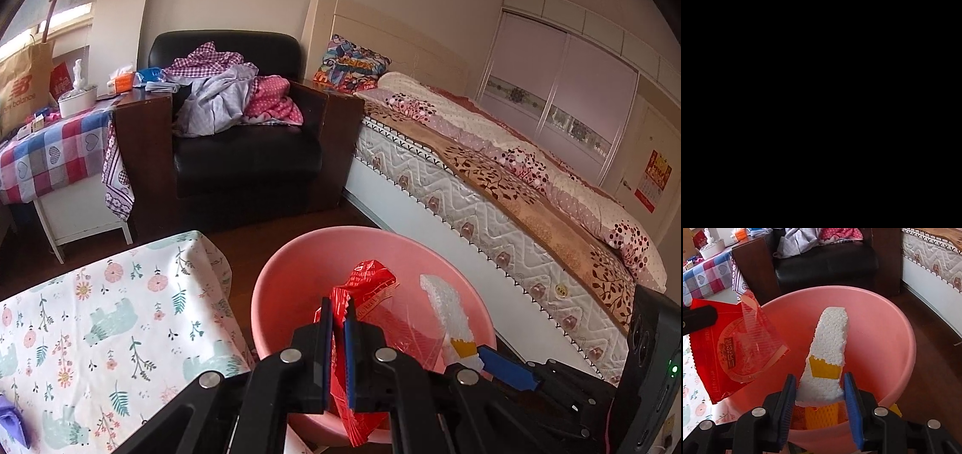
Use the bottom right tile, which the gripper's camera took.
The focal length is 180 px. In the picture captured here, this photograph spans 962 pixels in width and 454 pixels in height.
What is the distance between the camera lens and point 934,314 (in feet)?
2.935

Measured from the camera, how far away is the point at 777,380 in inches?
11.33

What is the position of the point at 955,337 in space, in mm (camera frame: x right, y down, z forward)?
(691, -10, 748)

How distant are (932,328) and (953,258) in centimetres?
39.8

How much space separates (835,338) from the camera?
0.140 metres

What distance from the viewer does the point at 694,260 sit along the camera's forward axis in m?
0.920

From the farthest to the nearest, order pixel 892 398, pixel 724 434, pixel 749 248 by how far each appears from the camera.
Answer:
1. pixel 749 248
2. pixel 892 398
3. pixel 724 434

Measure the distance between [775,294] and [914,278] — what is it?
0.799 meters

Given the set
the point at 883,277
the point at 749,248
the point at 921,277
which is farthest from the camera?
the point at 883,277

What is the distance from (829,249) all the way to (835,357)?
3.084ft

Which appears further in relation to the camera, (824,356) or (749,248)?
(749,248)

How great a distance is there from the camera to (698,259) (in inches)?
36.93

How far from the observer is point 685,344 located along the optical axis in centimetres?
30.3

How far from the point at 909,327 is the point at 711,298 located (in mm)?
1103

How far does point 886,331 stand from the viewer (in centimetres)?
22.6

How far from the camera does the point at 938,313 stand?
80.4 cm

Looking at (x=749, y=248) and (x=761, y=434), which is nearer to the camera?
(x=761, y=434)

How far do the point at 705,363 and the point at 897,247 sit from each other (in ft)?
3.503

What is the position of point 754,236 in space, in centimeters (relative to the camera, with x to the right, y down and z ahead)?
(-37.2, -56.4, 81.0)

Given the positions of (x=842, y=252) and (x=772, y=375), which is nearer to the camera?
(x=772, y=375)

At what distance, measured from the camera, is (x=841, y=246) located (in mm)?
924

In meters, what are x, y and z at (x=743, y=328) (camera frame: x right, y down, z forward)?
(-0.069, -0.010, 0.149)

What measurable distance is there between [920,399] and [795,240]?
38.04 inches
